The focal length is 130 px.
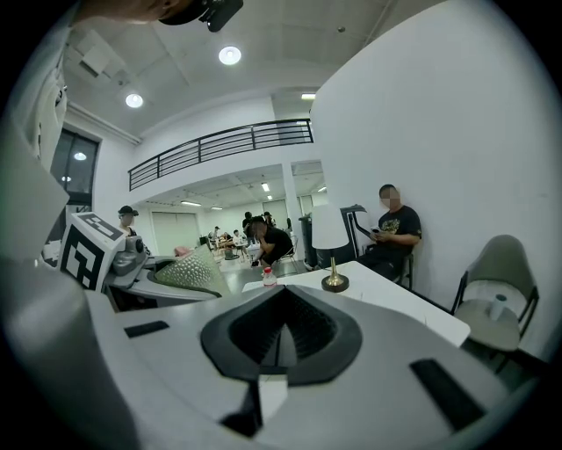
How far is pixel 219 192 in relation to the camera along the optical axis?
171.17 inches

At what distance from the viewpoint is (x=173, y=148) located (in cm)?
284.6

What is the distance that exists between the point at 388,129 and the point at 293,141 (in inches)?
98.57

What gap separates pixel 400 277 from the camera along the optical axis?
86.9 cm

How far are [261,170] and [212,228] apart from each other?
4144mm

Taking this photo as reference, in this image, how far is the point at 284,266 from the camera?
9.999 feet

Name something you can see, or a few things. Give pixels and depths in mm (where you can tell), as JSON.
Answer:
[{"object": "table", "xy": [394, 303], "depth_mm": 337}, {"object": "cup", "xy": [187, 268]}]

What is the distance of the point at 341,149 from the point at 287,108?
4030mm

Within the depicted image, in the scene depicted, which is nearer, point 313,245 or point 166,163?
point 313,245

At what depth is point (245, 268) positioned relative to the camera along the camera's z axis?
12.066 ft

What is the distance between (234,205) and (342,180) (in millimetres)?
4894

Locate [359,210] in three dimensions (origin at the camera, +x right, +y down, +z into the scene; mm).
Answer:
(912, -171, 1447)

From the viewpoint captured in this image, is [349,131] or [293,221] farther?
[293,221]

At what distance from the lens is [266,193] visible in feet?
17.995

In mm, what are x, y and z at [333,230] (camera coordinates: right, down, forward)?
(195, 23, 496)

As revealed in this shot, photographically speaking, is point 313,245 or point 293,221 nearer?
point 313,245

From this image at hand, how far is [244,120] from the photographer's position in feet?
9.769

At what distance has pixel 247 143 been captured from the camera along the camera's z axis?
2.963m
